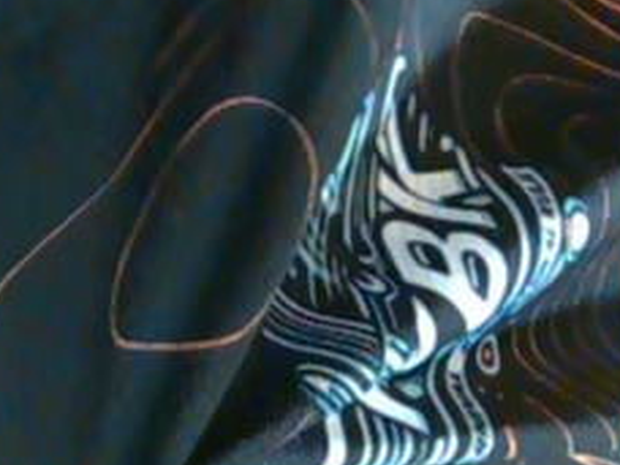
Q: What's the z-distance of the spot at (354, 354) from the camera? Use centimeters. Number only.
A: 25.5
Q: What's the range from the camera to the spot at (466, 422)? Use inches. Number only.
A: 10.9
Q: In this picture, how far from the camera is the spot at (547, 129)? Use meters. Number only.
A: 0.267
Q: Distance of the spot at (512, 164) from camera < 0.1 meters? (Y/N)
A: N
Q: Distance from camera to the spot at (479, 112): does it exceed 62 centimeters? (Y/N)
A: N
